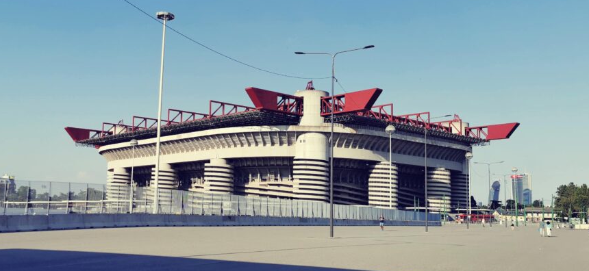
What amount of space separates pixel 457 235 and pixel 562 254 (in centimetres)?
2131

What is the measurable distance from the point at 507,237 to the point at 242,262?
35.1 metres

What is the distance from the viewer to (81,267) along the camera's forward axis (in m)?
13.1

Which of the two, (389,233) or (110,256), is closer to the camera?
(110,256)

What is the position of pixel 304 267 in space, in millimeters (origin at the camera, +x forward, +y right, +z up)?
(14734, 258, -3456)

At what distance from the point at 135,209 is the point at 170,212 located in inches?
116

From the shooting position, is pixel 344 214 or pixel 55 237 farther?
pixel 344 214

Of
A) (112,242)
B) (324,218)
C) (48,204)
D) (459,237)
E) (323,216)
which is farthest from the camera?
(323,216)

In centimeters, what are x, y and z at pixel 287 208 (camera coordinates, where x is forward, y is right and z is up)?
(6654, -85, -859)

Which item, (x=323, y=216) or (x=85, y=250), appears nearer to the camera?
(x=85, y=250)

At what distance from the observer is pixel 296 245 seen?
24790 mm

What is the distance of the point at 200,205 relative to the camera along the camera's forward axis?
50478 millimetres

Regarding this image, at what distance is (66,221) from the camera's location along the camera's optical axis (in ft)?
103

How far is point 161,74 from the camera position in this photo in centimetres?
4640

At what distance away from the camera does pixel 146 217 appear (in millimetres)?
38721

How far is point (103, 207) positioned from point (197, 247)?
66.9 ft

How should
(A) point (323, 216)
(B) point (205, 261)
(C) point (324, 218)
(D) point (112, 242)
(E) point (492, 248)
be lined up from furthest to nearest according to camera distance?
(A) point (323, 216)
(C) point (324, 218)
(E) point (492, 248)
(D) point (112, 242)
(B) point (205, 261)

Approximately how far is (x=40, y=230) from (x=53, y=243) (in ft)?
29.8

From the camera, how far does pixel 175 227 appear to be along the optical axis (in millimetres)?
40034

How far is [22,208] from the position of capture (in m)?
32.2

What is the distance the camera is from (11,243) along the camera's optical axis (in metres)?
20.7

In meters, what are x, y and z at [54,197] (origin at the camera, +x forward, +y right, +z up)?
(34.51, -14.79, -3.82)

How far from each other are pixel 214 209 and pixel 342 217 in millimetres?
27492
